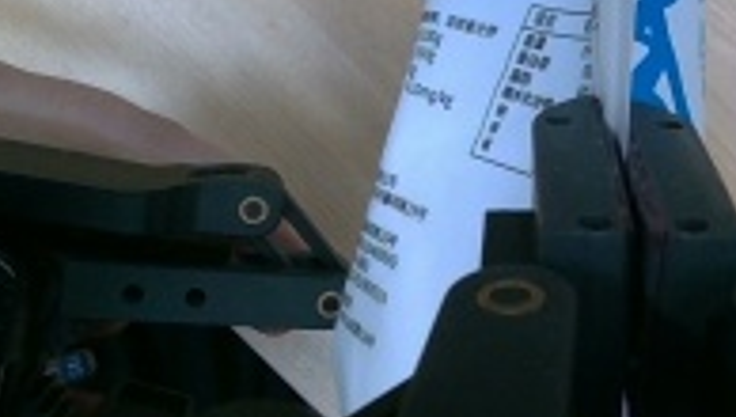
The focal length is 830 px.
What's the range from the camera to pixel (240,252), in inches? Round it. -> Roughly 6 inches from the viewpoint.
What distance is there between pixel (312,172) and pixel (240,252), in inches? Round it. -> Roughly 5 inches in a straight line.
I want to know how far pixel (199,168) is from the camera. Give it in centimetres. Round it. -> Pixel (199,168) sits about 15 centimetres away.
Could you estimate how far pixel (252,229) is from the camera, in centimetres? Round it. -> The camera is 15 centimetres from pixel (252,229).
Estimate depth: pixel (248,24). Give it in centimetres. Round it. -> Close to 28 centimetres.
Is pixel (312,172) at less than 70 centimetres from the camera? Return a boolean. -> true
